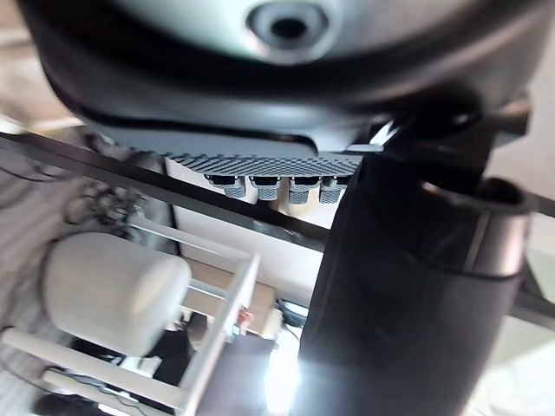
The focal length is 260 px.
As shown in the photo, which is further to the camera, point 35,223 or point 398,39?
point 35,223

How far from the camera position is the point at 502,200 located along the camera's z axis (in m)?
0.044

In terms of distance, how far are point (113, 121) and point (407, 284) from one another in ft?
0.215

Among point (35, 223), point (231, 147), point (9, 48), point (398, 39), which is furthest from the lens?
point (35, 223)

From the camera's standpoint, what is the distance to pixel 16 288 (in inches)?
31.97

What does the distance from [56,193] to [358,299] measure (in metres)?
1.094

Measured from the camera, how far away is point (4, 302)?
79.4 centimetres

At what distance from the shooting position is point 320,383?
0.065 metres

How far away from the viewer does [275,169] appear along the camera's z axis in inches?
3.18

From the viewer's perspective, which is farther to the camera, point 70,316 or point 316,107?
point 70,316

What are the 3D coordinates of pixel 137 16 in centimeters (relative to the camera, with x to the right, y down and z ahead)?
(-2.2, -3.0, 3.7)

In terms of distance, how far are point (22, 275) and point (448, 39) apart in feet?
3.907

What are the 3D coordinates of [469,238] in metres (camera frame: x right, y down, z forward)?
(0.029, 0.003, 0.042)

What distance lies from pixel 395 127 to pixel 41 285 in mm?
1238

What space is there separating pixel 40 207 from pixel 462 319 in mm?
1093

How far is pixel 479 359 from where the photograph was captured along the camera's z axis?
0.169 ft

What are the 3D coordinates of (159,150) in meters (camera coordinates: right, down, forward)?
(-0.032, -0.018, 0.064)

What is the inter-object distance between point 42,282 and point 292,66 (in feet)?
4.018

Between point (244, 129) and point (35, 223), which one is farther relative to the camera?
point (35, 223)

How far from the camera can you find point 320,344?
0.065 m

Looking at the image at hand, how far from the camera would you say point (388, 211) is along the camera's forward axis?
0.161 feet

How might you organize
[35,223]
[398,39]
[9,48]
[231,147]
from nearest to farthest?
[398,39] < [231,147] < [9,48] < [35,223]

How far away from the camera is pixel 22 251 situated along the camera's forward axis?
2.584 ft
